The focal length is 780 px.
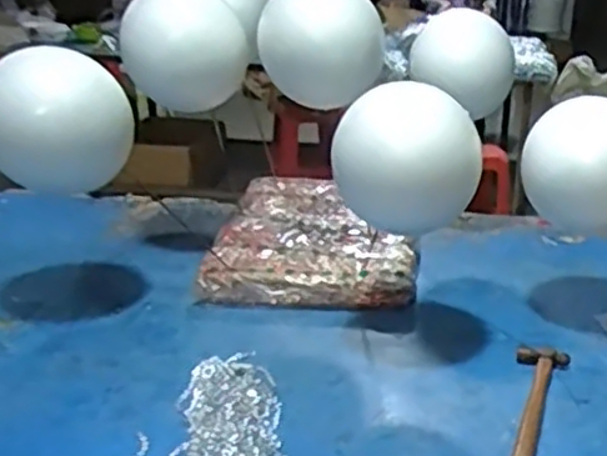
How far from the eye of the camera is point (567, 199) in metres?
1.129

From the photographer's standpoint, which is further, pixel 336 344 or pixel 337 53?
pixel 337 53

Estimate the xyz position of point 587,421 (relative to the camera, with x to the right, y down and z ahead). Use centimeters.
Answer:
(36.7, 24.9, 94.6)

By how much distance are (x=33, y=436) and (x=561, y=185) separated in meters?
0.786

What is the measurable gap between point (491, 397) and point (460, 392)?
0.141 feet

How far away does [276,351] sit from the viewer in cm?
117.9

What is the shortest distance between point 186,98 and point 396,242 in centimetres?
48.4

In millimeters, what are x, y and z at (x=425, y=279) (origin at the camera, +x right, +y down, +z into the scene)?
(225, 94, 1424)

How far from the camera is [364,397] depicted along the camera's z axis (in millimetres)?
1035

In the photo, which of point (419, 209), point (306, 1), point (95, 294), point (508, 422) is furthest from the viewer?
point (95, 294)

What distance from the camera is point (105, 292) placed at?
1.462 meters

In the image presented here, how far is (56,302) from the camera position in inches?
54.97

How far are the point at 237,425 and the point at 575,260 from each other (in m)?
0.872

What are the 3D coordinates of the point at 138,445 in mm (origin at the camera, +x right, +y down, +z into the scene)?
(-193, 258, 941)

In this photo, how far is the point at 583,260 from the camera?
152.0cm

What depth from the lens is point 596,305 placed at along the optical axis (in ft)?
4.085

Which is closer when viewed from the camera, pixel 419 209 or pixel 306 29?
pixel 419 209

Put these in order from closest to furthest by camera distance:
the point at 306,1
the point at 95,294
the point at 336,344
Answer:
the point at 336,344, the point at 306,1, the point at 95,294

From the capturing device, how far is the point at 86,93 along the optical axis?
1.193m

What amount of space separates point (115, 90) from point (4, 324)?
0.423 metres

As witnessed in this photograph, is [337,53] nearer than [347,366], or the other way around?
[347,366]

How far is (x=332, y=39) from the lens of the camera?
1.357 metres

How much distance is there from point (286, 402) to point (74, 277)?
2.001 ft
